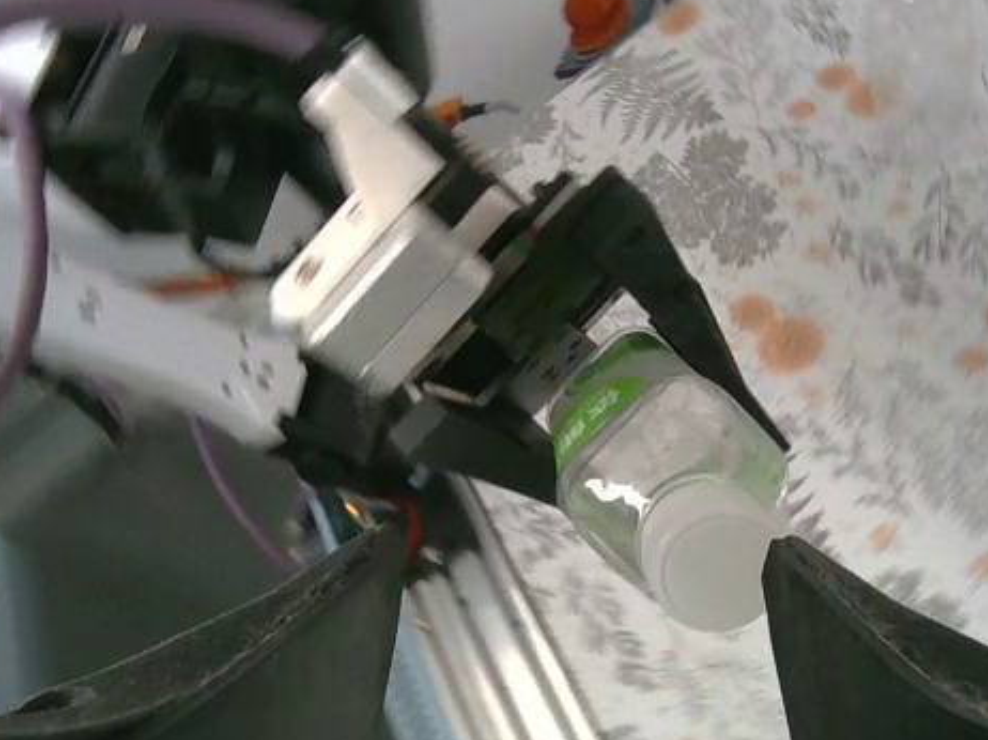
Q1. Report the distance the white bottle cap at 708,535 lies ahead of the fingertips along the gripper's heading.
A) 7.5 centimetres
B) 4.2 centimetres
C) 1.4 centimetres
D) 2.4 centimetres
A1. D)

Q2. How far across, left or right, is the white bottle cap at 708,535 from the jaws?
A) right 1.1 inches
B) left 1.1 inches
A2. A)

